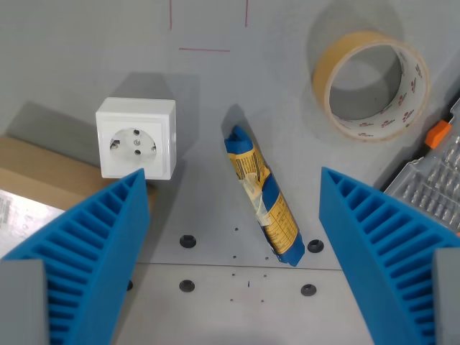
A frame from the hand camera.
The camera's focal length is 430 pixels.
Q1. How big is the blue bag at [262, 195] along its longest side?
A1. 157 mm.

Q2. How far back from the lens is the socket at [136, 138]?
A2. 387 mm.

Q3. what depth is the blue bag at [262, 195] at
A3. 415 mm.

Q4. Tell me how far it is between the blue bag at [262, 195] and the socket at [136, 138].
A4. 129 mm.

